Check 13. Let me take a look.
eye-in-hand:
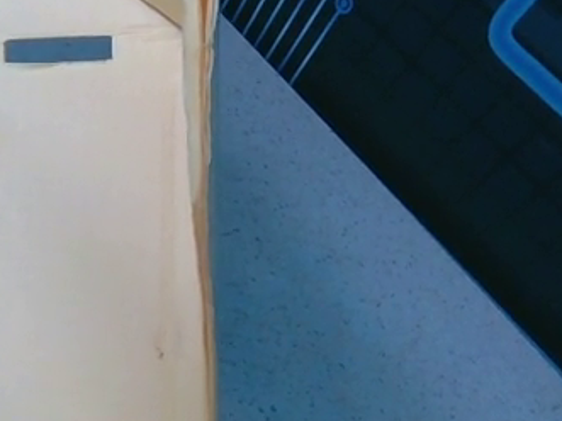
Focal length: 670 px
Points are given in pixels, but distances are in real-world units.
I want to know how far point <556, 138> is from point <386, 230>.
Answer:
About 15 centimeters.
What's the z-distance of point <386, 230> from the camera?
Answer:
About 58 centimeters.
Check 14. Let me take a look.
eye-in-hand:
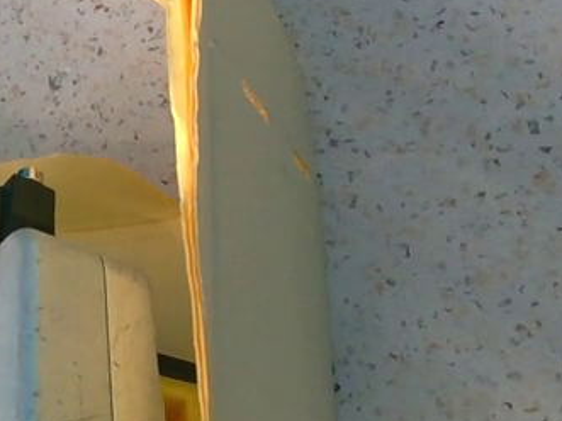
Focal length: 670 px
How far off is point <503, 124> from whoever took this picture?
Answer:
About 21 centimeters.
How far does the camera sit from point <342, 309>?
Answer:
About 21 centimeters.
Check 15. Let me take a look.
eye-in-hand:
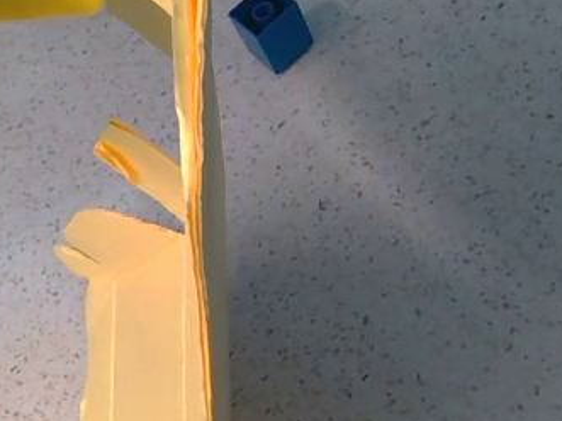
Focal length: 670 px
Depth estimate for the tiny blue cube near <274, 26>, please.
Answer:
About 40 centimeters.
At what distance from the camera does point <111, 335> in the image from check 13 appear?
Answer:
About 11 centimeters.
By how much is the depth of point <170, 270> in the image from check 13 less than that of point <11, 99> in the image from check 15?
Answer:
39 centimeters.
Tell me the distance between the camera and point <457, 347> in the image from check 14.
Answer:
About 20 centimeters.
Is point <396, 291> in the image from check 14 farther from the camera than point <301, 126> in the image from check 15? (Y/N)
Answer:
N.
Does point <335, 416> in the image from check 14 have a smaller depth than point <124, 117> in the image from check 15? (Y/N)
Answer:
Y.
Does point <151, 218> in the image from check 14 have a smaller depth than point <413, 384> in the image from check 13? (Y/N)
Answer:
Y.
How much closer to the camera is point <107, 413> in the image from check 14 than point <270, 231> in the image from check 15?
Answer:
29 centimeters.
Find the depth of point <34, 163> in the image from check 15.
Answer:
About 47 centimeters.
